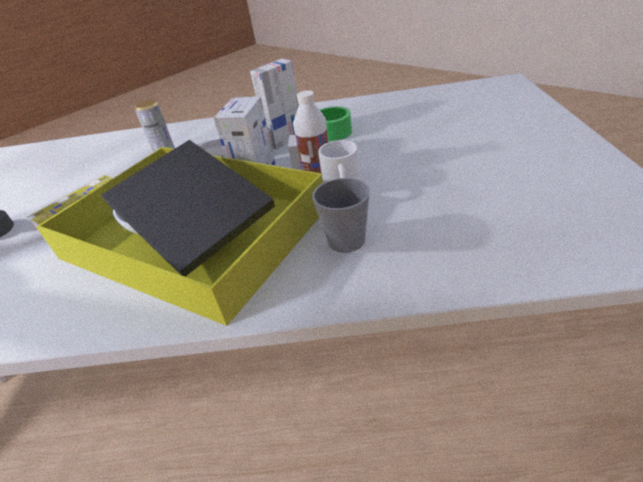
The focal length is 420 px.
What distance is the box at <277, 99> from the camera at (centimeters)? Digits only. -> 94.8
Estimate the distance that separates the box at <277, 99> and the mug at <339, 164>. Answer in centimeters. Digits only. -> 29.2
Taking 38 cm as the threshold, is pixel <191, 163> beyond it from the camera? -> yes
